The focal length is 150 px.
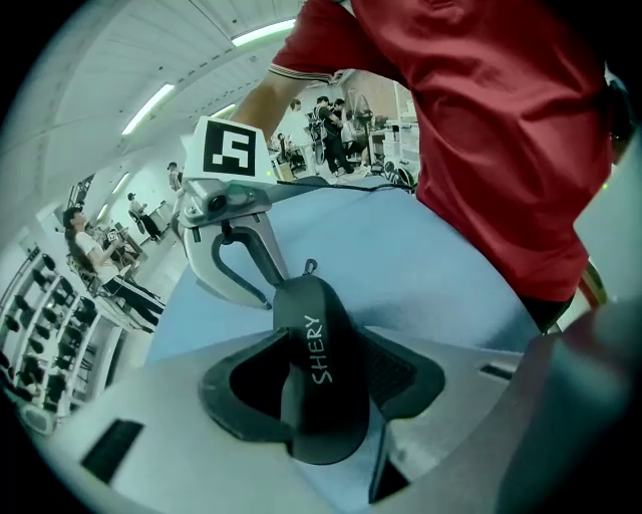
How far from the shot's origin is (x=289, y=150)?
405.1 centimetres

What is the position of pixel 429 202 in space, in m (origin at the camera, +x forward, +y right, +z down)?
(0.264, 0.218, -0.108)

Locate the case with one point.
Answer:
(319, 362)

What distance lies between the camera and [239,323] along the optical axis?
0.196 m

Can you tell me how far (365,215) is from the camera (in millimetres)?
308

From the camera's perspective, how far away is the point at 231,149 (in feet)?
0.384

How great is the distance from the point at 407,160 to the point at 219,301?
2.364m

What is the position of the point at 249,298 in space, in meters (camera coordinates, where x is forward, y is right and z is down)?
(0.143, -0.076, 0.045)

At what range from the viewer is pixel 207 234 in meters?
0.123

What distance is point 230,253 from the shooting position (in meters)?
0.349

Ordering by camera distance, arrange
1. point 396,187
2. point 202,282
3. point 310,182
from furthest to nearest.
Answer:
point 310,182 → point 396,187 → point 202,282

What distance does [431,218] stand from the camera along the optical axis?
257mm

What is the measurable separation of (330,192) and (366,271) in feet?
0.998

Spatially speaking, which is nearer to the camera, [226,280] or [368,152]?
[226,280]

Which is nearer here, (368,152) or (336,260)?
(336,260)

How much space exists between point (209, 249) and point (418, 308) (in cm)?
23.2

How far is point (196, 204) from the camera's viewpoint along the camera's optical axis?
0.363ft

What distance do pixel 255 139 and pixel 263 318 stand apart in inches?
8.87
